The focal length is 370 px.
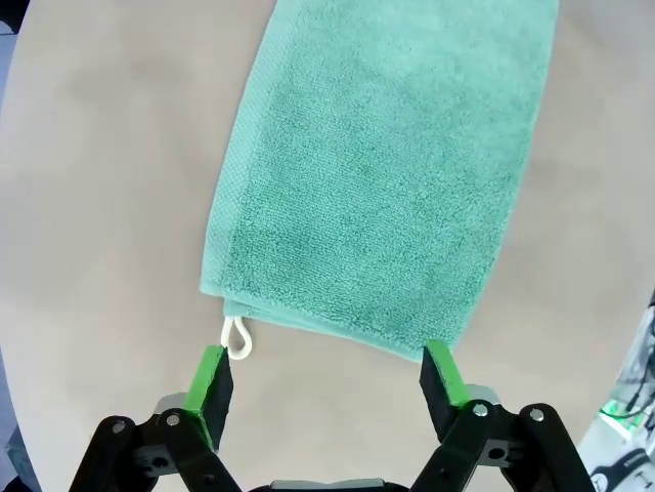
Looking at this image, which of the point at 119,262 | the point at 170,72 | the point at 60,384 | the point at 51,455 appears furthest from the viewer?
the point at 51,455

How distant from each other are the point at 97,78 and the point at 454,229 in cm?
25.5

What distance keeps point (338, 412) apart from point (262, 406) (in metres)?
0.057

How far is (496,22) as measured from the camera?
199 mm

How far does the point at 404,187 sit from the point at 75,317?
0.250 meters

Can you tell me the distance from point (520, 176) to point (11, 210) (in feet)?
1.208

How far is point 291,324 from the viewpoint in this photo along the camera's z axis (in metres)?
0.242

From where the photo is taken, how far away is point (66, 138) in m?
0.196

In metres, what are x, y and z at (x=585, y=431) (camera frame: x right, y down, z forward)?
(0.289, 0.197, 0.308)

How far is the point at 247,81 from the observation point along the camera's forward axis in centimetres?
20.0

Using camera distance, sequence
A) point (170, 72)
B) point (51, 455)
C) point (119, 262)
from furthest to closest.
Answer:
point (51, 455)
point (119, 262)
point (170, 72)

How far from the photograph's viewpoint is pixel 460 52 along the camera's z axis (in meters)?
0.204

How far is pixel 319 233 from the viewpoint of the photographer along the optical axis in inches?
8.93

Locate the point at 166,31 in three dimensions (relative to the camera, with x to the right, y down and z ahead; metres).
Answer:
(-0.099, -0.137, 0.186)

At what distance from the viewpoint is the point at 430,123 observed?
21.5 cm

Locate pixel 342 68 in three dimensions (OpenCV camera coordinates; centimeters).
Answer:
(0.9, -11.0, 20.2)

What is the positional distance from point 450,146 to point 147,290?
218mm

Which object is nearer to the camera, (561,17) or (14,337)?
(561,17)

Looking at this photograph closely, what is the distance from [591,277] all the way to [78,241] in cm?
39.4

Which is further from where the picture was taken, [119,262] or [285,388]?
[285,388]

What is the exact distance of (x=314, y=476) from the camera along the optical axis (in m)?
0.281

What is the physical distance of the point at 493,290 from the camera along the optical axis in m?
0.249

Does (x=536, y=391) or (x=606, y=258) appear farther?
(x=536, y=391)
